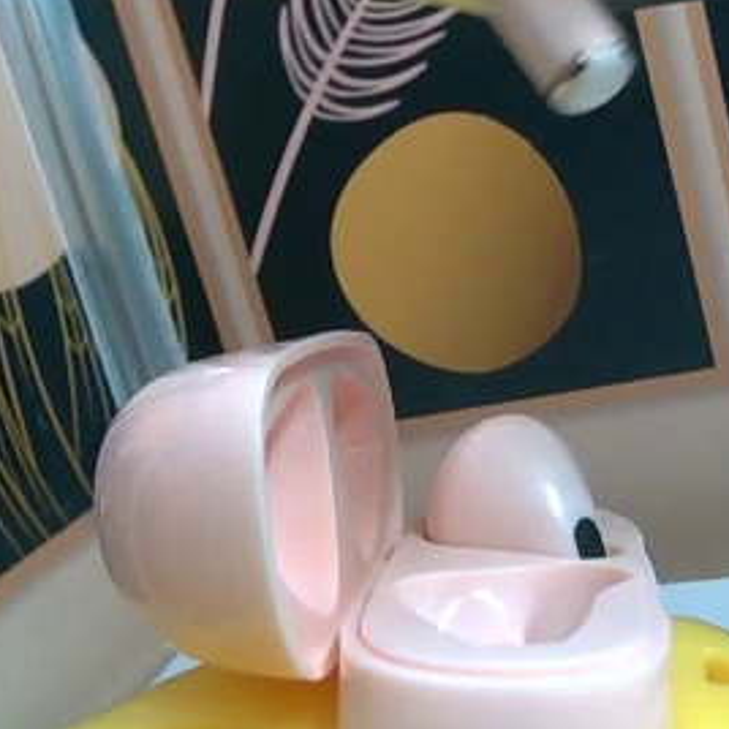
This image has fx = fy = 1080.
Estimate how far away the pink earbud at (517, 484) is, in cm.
8.5
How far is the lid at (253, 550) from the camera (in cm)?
6.8
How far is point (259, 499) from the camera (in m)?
0.063
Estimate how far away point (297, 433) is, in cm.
7.4
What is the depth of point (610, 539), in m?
0.080
